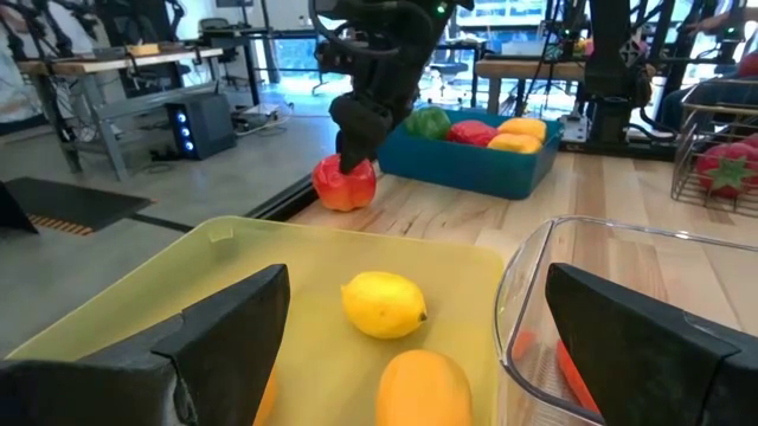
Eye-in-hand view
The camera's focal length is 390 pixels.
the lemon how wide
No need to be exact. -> Somewhere near 61 millimetres.
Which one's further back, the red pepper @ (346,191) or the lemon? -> The red pepper, I'd say.
